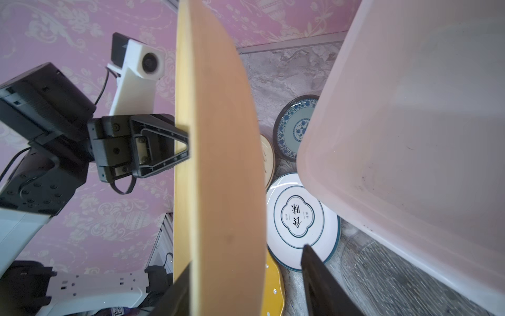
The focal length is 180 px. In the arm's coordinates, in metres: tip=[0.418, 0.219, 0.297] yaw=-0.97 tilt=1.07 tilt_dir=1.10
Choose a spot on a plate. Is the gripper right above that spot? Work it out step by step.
Plate: at (293, 119)
Where the gripper would land: (366, 241)
Error right in the picture ≈ -0.098 m
Error up in the picture ≈ 0.258 m
Picture right, in the arm's axes = (cos(yaw), sin(yaw)) = (cos(-0.97), sin(-0.97)) = (0.565, -0.825)
Picture up, in the arm's axes = (-sin(yaw), cos(yaw)) = (0.825, 0.565)
Move = error right × picture right + error up × picture up = -0.098 × (0.565, -0.825) + 0.258 × (0.825, 0.565) = (0.157, 0.227) m
Goal = tip + move = (0.418, 0.219) + (0.157, 0.227) = (0.575, 0.446) m
Length of the move = √(0.157² + 0.227²) = 0.276 m
Lined up (within 0.02 m)? 0.276 ≥ 0.02, so no
